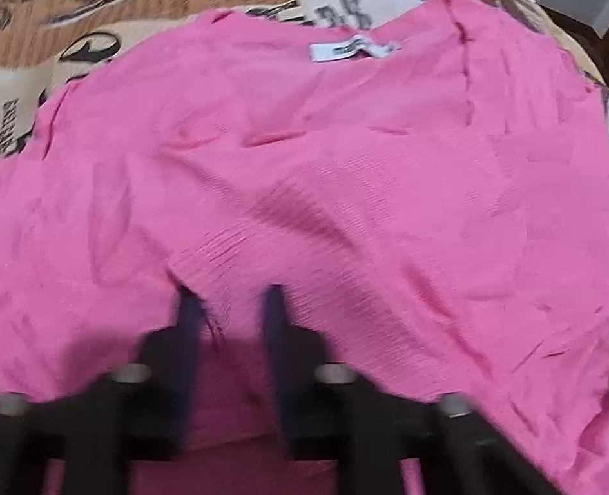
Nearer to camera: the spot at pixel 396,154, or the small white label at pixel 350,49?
the spot at pixel 396,154
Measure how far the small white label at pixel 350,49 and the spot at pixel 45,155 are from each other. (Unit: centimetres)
approx. 17.2cm
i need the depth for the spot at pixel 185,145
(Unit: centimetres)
approx. 14.6cm
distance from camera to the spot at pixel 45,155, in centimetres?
approx. 15.2cm
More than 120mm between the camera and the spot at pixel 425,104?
yes
